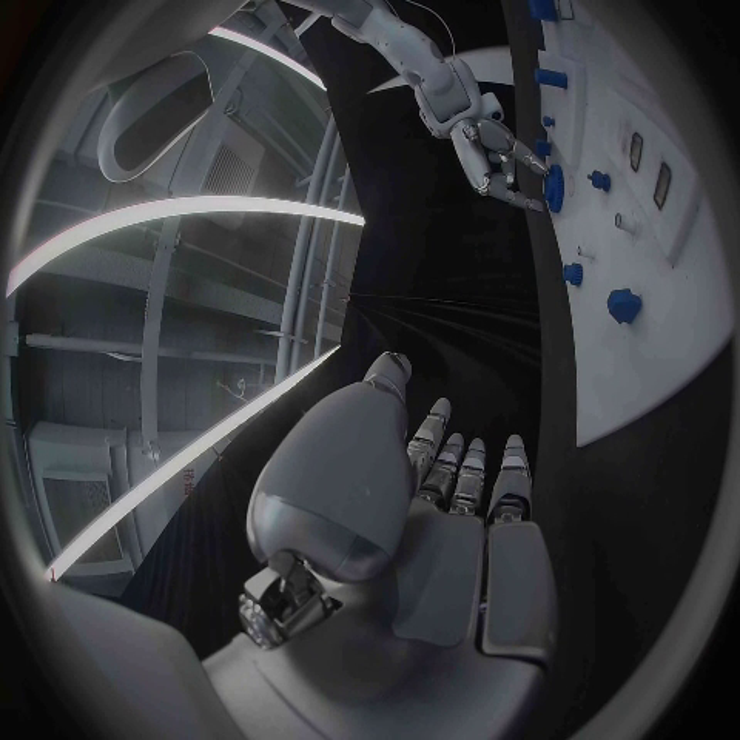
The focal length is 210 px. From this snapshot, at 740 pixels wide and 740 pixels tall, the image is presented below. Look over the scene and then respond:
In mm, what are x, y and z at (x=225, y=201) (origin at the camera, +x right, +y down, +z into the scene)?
(-1052, -969, 1099)

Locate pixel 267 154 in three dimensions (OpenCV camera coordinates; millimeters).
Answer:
(-1299, -2123, 1874)

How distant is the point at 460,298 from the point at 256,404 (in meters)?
1.642

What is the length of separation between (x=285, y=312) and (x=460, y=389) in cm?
194.9

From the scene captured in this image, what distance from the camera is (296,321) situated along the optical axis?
7.418 feet

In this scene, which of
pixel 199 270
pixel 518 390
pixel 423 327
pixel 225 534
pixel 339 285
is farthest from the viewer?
pixel 339 285

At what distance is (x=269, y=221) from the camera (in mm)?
2087

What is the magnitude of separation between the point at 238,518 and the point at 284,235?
250.8 centimetres

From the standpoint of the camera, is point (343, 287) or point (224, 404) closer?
point (224, 404)

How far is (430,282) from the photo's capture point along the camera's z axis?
129.7 centimetres

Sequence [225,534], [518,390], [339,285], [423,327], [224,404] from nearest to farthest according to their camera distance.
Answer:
[225,534]
[518,390]
[423,327]
[224,404]
[339,285]

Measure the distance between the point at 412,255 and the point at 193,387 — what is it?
2399mm

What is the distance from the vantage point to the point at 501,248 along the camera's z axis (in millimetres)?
1074

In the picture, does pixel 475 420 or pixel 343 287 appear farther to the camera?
pixel 343 287

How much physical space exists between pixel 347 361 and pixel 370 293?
441 mm

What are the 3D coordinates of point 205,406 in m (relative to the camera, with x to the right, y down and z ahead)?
(-1.882, 0.323, 1.914)

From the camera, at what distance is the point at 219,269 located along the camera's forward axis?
69.27 inches

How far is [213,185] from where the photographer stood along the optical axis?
1.475m

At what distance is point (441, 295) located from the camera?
125.3 cm

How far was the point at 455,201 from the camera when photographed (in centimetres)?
122.2

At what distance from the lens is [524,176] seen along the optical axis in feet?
1.246

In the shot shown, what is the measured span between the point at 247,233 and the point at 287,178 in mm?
864

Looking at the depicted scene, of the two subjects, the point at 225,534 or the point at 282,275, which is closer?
the point at 225,534
